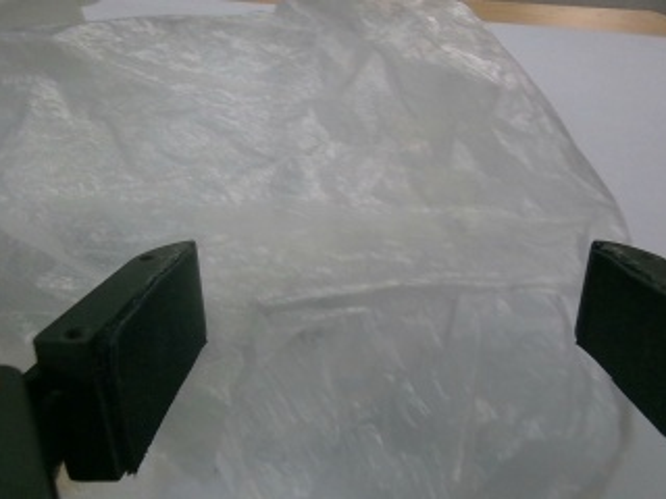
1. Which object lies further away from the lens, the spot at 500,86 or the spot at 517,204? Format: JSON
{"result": "spot at 500,86"}
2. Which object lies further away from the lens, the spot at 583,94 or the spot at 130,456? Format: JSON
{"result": "spot at 583,94"}
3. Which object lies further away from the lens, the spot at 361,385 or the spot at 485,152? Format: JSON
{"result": "spot at 485,152"}
